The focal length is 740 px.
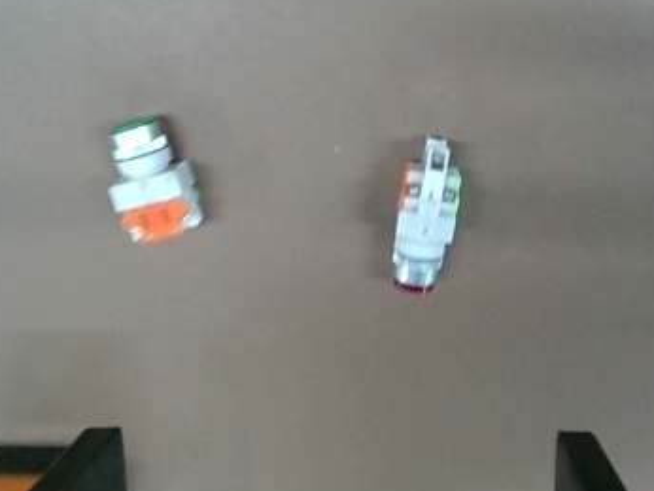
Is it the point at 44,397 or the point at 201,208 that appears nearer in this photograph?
the point at 201,208

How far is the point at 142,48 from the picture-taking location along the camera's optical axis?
1.297 feet

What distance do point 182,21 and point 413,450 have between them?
296mm

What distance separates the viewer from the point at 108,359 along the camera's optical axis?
1.522 ft

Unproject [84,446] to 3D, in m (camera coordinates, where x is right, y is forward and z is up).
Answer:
(-0.046, 0.147, -0.038)

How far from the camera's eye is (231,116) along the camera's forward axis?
40.6 centimetres

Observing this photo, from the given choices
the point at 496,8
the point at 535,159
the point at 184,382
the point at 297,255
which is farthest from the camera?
the point at 184,382

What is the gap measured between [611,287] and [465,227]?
9.7 centimetres

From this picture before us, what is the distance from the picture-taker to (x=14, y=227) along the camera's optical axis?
0.44 meters

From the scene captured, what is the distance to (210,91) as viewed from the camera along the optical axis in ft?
1.32

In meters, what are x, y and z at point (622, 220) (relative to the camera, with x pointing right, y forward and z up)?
(0.173, 0.414, 0.015)

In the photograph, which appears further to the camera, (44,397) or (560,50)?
(44,397)

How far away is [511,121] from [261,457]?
26.4 centimetres

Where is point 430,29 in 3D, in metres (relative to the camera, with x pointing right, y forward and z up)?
(0.055, 0.383, 0.116)

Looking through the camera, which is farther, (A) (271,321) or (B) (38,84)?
(A) (271,321)

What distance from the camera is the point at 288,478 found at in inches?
19.22

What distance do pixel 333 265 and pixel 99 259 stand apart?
137 mm

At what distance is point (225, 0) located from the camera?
384 millimetres

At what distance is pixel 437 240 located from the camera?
388mm

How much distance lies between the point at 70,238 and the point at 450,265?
22.1 cm

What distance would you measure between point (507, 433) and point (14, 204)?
32.8cm

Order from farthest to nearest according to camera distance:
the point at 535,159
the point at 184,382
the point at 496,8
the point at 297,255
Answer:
the point at 184,382, the point at 297,255, the point at 535,159, the point at 496,8

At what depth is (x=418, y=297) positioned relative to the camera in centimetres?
43.9
